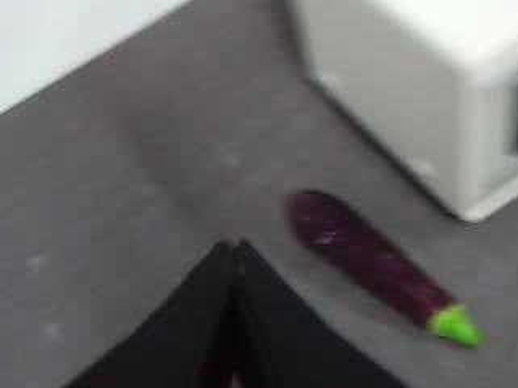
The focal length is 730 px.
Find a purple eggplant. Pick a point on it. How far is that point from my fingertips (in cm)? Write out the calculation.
Where the fingertips would meet: at (237, 294), depth ≈ 12.3 cm
Purple eggplant: at (325, 222), depth ≈ 56.9 cm
Forward = object depth − fingertip depth = 56.9 − 12.3 = 44.6 cm
Right of the fingertips ≈ 7.2 cm
Down from the fingertips ≈ 5.1 cm
Total distance = √(forward² + right² + down²) = √(44.6² + 7.2² + 5.1²) = 45.5 cm
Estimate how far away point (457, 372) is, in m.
0.514
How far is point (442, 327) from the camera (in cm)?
51.5
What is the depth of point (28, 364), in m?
0.590
